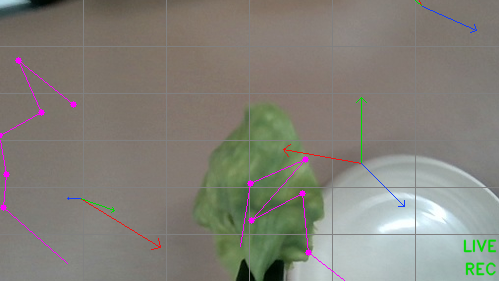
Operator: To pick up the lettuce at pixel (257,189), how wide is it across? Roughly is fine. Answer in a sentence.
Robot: The physical width of the lettuce at pixel (257,189) comes out to 0.05 m.
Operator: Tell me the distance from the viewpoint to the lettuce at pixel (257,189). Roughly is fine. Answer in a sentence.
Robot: Looking through the camera, the lettuce at pixel (257,189) is about 0.15 m away.
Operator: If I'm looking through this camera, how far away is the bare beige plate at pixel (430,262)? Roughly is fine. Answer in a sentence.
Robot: Seen from the camera, the bare beige plate at pixel (430,262) lies at a depth of 0.32 m.
